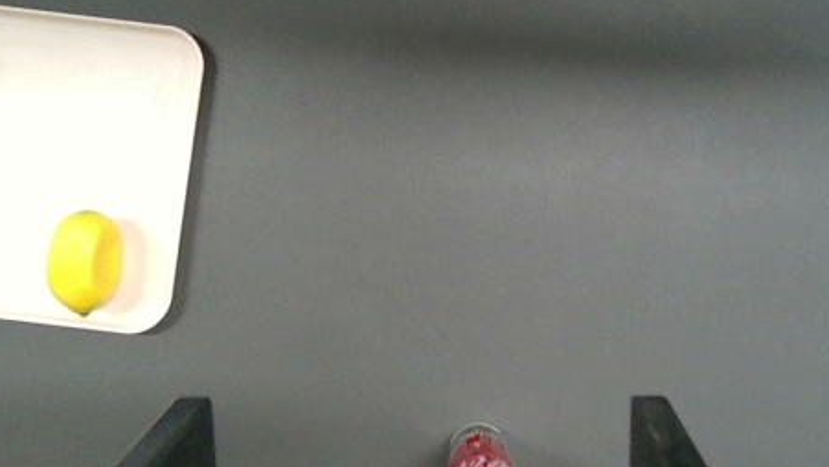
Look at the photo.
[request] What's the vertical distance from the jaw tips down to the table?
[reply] approximately 46.8 cm
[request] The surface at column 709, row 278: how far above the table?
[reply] approximately 0.0 cm
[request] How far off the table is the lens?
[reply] approximately 62.6 cm
